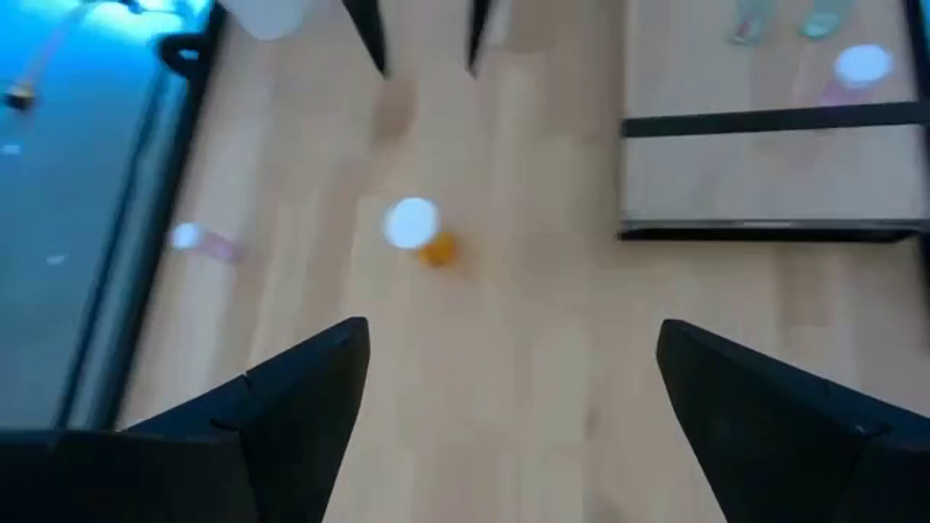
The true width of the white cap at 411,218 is 5 cm.
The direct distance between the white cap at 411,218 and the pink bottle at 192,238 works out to 23 cm.
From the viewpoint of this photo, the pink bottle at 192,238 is 45 cm away.
